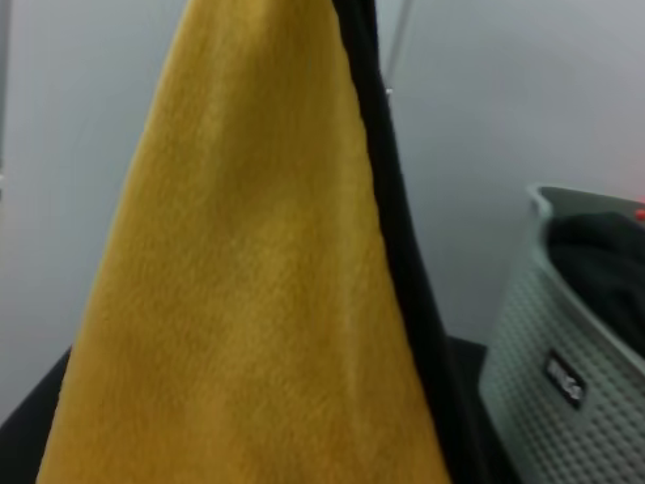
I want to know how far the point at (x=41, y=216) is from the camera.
The depth is 866 mm.
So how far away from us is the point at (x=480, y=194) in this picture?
The camera is 746 mm from the point at (x=480, y=194).
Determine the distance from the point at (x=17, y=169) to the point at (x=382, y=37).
About 424 mm apart.
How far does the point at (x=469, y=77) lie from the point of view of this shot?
Looks like 711 mm.
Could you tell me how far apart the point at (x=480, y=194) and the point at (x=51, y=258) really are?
It comes to 473 mm.
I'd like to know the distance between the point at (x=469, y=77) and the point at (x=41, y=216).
That's roughly 480 mm.
